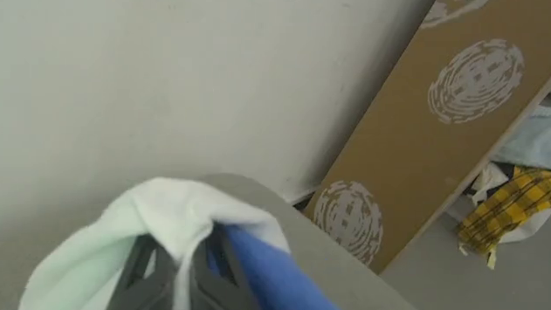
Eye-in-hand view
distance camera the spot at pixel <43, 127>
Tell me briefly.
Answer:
0.431 m from the camera.
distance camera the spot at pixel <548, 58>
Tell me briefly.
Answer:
0.726 m from the camera.
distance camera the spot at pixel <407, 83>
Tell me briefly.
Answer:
0.864 m from the camera.
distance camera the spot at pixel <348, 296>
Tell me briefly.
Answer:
0.579 m from the camera.
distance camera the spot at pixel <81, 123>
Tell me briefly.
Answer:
0.464 m from the camera.
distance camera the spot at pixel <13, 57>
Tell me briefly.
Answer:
0.362 m from the camera.
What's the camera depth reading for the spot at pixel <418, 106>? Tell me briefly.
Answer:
About 0.863 m.
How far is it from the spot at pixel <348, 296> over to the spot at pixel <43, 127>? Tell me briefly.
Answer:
Somewhere around 0.427 m.
